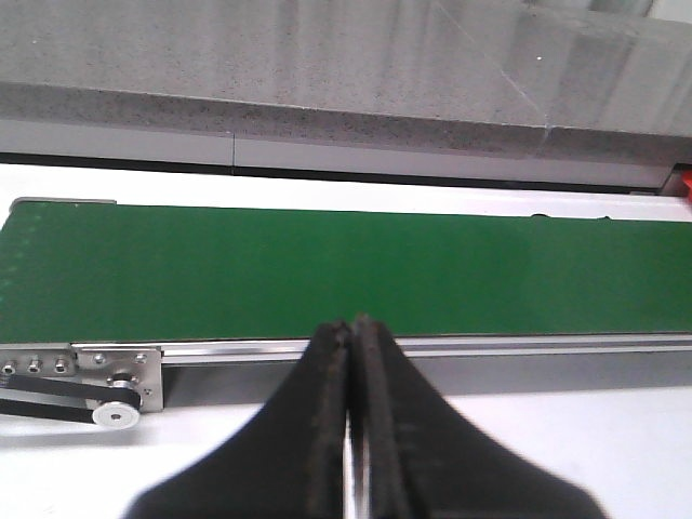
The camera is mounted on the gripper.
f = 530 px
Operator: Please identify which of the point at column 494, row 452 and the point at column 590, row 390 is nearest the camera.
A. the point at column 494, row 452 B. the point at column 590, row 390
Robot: A. the point at column 494, row 452
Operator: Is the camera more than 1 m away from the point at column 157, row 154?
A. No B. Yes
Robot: A. No
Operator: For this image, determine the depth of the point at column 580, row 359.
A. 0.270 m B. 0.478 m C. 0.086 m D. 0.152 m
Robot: B. 0.478 m
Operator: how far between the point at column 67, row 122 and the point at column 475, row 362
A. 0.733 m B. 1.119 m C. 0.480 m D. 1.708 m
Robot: C. 0.480 m
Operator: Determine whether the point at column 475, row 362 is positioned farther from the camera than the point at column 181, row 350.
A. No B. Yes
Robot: B. Yes
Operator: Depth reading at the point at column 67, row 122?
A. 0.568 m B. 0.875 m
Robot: A. 0.568 m
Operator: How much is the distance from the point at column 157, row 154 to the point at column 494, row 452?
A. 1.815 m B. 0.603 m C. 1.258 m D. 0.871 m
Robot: B. 0.603 m
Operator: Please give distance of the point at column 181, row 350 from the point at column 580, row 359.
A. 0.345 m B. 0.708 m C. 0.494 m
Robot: A. 0.345 m
